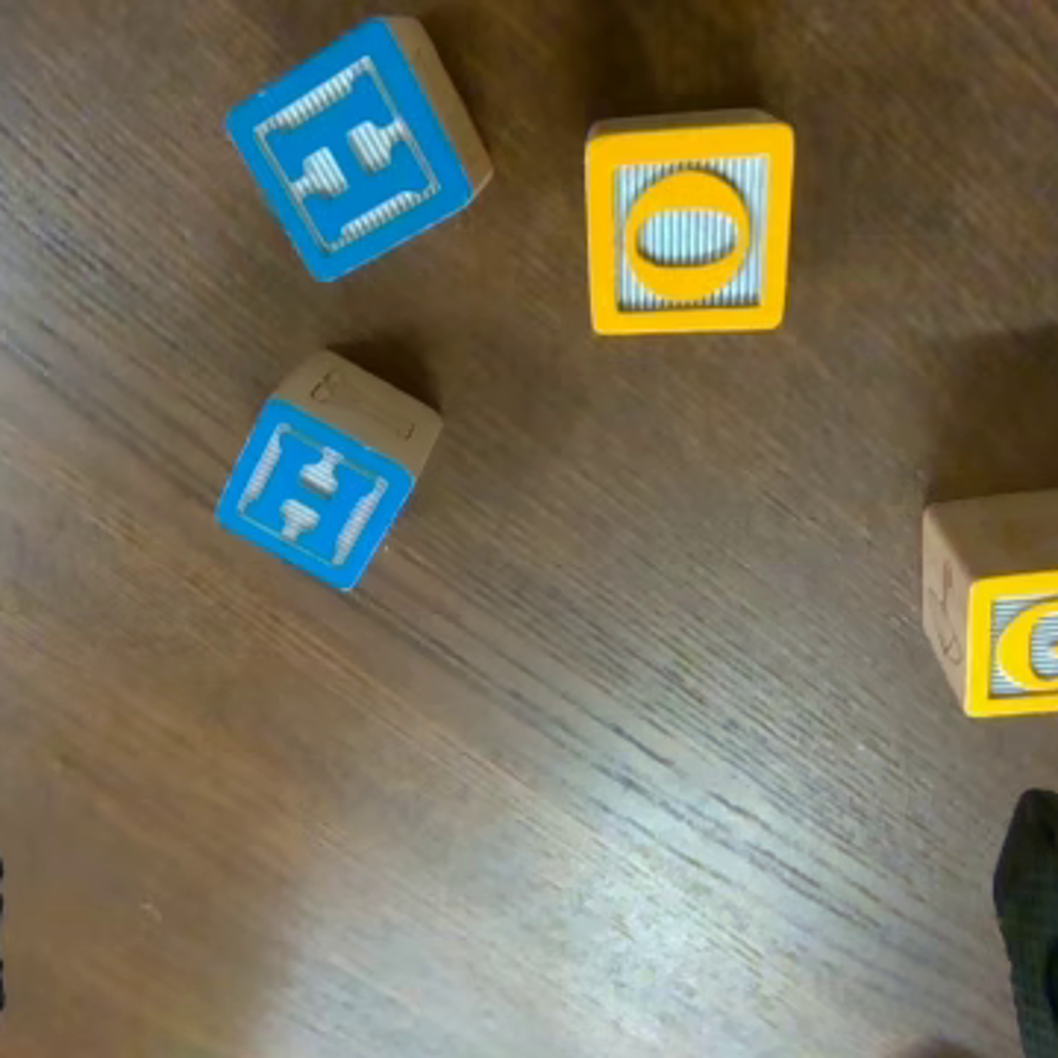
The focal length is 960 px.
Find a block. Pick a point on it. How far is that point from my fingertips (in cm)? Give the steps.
Where the fingertips would meet: at (461, 868), depth ≈ 9.5 cm
Block: at (360, 142), depth ≈ 14.5 cm
Ahead = object depth - fingertip depth = 14.5 - 9.5 = 5.0 cm
Right of the fingertips ≈ -1.6 cm
Down from the fingertips ≈ -9.3 cm
Straight-line distance = √(ahead² + right² + down²) = √(5.0² + (-1.6)² + (-9.3)²) = 10.7 cm
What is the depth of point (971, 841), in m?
0.228
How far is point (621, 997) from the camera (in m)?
0.271
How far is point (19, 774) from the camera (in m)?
0.265
